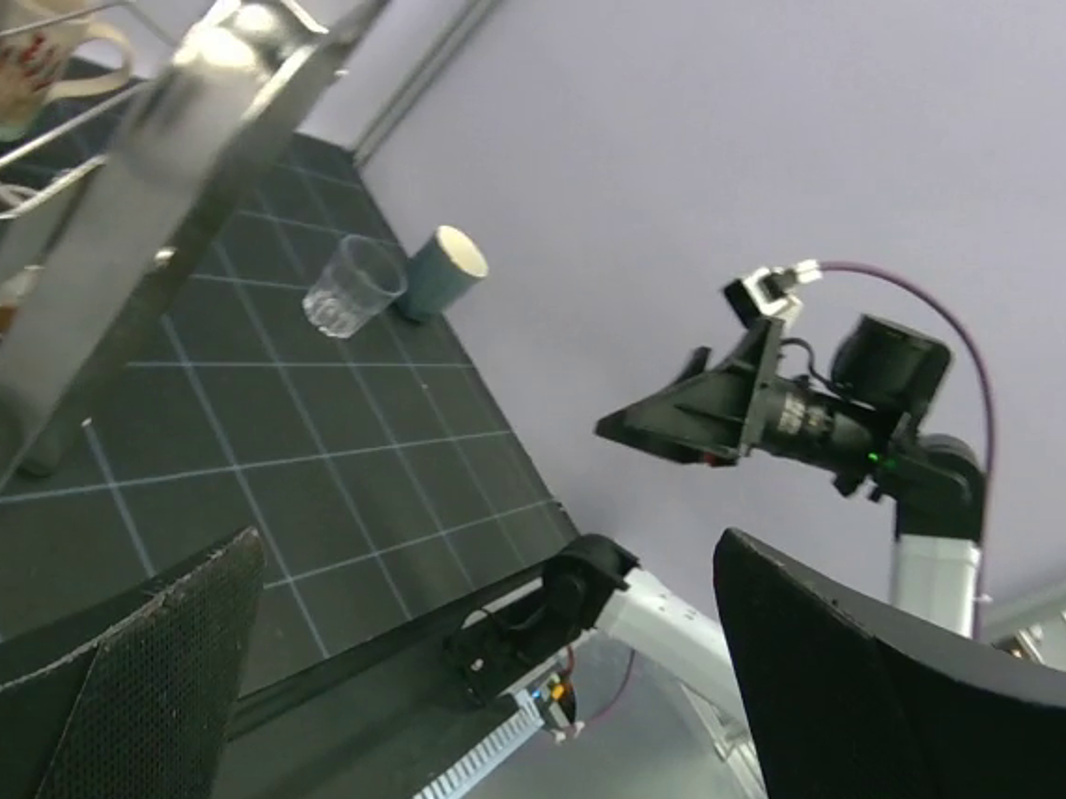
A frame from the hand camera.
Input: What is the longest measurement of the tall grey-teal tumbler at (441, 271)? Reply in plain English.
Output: The length of the tall grey-teal tumbler at (441, 271) is about 5.2 inches.
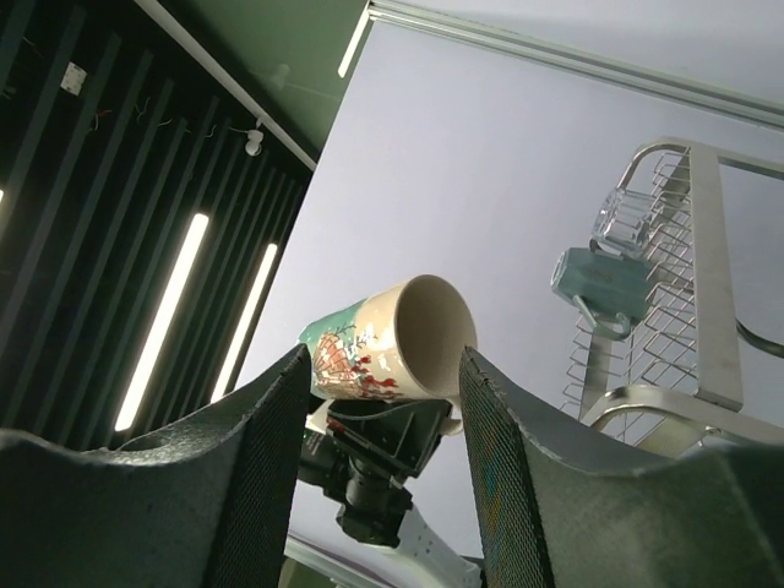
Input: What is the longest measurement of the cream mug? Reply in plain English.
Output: The length of the cream mug is about 5.9 inches.
